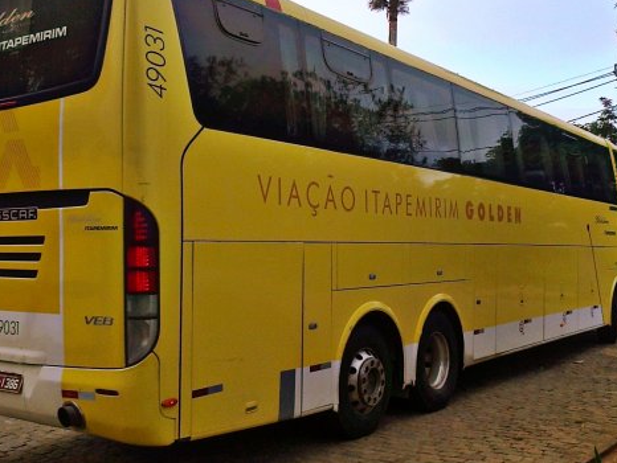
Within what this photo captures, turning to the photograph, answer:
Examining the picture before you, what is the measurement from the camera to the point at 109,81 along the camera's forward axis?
4.67 metres

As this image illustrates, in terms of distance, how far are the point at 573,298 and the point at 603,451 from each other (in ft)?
18.5

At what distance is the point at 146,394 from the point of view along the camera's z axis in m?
4.54

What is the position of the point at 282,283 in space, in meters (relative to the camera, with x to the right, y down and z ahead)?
(-0.20, 0.40, 5.67)

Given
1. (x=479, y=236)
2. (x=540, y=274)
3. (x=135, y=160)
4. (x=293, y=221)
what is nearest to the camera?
(x=135, y=160)

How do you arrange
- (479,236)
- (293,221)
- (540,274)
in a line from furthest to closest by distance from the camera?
(540,274) → (479,236) → (293,221)

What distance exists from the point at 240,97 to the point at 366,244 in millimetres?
1988

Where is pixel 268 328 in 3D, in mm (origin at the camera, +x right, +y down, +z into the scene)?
(-301, 722, 5481)

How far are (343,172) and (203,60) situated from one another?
1821 millimetres

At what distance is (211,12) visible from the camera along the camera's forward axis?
5283mm

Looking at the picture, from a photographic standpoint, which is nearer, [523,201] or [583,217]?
[523,201]

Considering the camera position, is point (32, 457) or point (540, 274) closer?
point (32, 457)

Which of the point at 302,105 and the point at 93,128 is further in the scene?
the point at 302,105

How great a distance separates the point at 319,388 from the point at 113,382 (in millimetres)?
1994

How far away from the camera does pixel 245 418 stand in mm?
5233

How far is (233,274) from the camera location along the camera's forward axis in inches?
205

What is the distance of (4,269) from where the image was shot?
5149 millimetres

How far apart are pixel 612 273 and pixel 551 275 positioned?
10.6 feet

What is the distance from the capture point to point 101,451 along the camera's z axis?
6256mm

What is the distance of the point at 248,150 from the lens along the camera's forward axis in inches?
213

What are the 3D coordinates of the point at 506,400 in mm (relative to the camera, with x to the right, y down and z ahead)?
(2276, 1939, 8613)

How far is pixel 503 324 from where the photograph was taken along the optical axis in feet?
30.8

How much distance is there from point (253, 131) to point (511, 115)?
5563 millimetres
